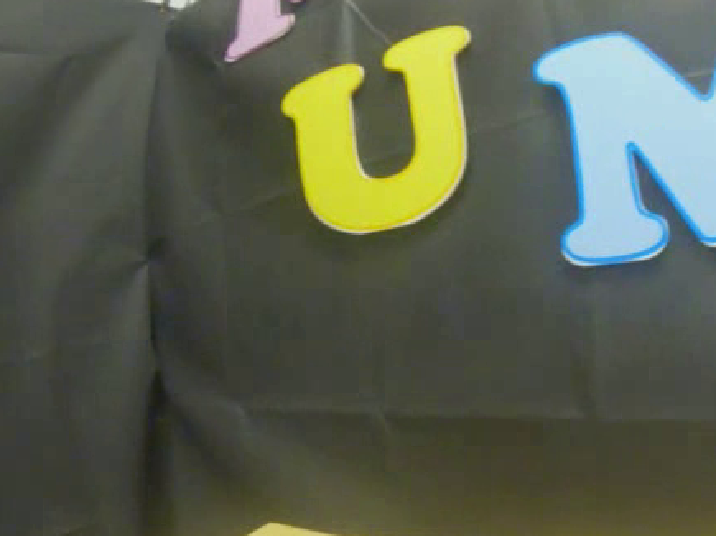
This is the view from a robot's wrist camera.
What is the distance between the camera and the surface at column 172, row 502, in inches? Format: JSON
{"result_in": 33.9}
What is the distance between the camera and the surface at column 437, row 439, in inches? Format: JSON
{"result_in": 25.0}
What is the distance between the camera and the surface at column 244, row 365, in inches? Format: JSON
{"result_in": 33.5}
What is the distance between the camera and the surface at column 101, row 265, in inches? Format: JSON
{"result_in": 36.4}
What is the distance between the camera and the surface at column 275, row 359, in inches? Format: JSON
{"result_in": 32.0}
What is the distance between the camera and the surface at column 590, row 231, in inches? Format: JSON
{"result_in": 20.9}
